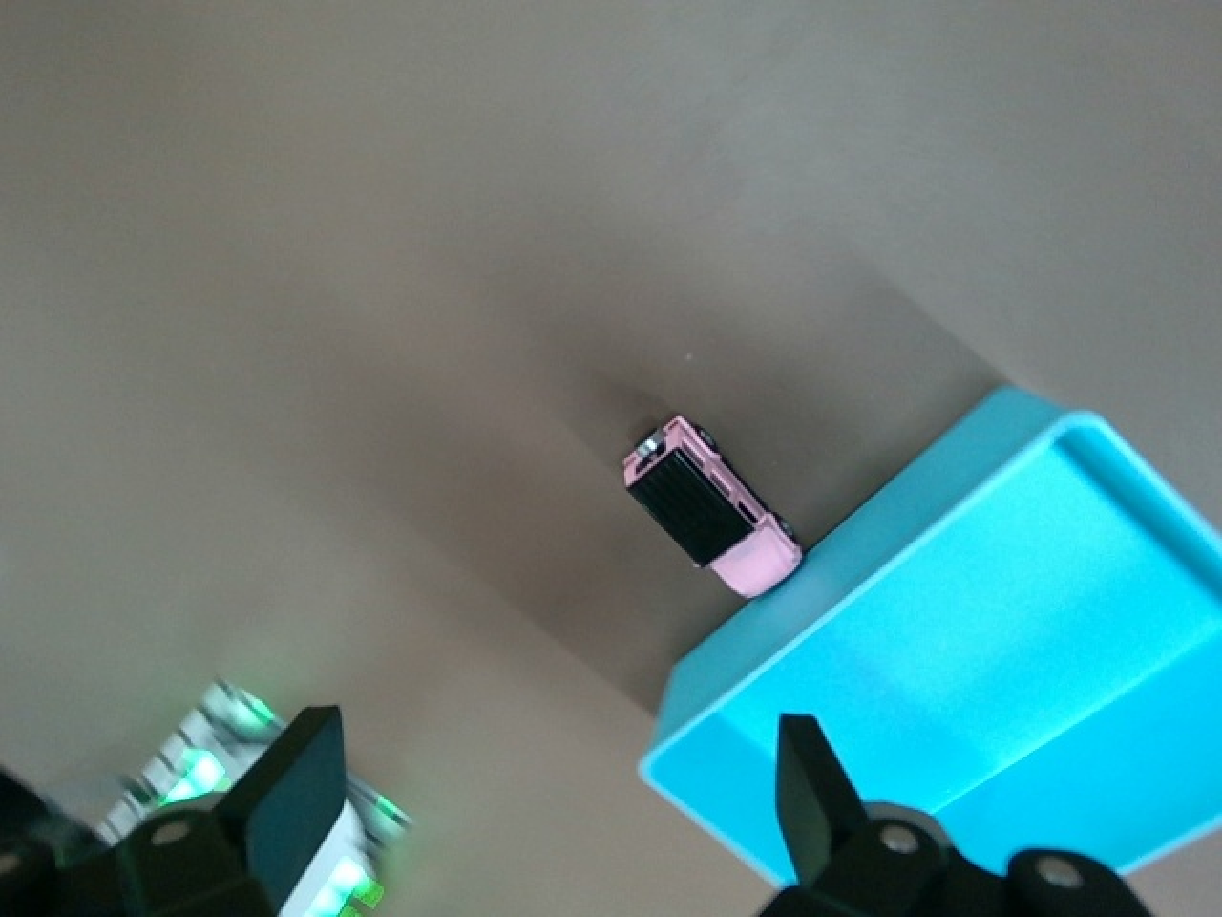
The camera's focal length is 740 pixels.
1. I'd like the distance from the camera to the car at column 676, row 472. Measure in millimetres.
437 mm or so.
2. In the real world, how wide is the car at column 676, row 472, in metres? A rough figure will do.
Something like 0.05 m.
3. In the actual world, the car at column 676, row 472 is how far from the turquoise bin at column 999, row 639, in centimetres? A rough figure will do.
My estimate is 25 cm.
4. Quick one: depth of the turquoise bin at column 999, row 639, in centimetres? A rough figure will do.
Looks like 49 cm.
